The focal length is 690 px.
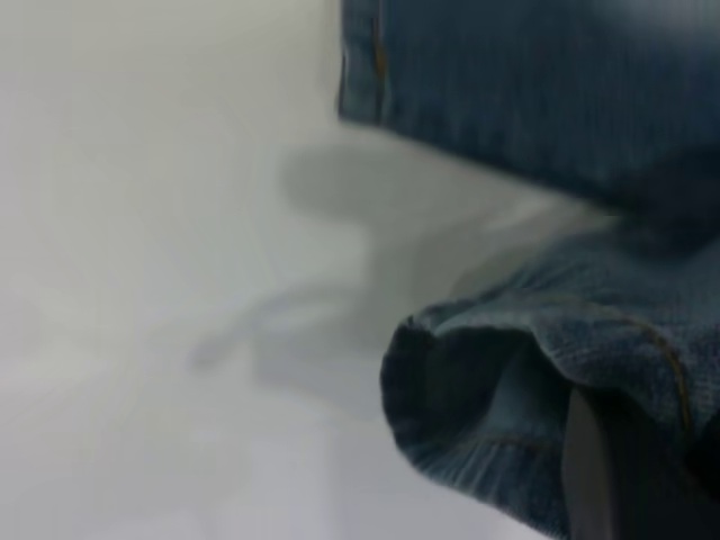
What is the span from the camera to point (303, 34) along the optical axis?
0.892 ft

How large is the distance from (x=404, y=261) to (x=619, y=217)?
0.269 ft

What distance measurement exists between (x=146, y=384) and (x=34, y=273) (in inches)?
2.45

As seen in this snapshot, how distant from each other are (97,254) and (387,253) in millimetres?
114

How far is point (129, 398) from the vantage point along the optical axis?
272mm

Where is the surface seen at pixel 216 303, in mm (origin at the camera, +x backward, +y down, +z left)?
(-272, 10, 60)

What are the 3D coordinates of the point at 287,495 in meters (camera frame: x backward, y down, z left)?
(-0.270, 0.085, 0.031)

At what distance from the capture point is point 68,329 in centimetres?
27.3

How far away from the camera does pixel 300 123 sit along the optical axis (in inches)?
10.73

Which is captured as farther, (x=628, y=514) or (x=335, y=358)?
(x=335, y=358)

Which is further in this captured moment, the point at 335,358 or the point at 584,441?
the point at 335,358

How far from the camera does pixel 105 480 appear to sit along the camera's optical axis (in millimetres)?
272

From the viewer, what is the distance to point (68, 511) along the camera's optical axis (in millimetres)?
272

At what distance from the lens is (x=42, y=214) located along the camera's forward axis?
27.4cm

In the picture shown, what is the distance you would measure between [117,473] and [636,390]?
0.710ft

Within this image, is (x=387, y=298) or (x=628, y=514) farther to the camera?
(x=387, y=298)

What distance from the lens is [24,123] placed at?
0.28 meters

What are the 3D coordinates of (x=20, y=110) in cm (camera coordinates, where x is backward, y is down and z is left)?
(-27.5, -6.6, 13.7)

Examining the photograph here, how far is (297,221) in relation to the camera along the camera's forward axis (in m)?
0.27

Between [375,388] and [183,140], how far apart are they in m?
0.12

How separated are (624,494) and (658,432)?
0.02m
